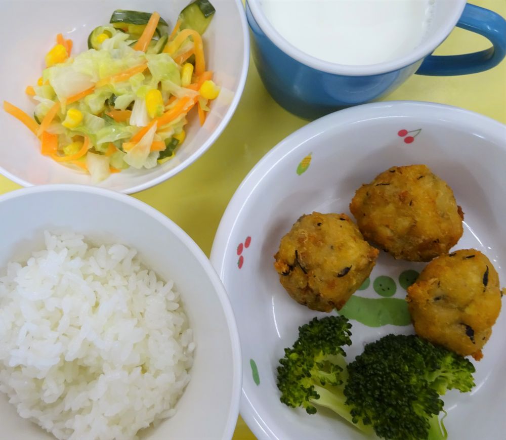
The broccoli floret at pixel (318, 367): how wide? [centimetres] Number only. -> 2.9
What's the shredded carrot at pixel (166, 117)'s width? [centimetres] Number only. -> 0.4
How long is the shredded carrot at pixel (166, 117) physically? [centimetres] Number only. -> 3.4
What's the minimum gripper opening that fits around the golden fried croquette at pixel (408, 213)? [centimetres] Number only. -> 4.1
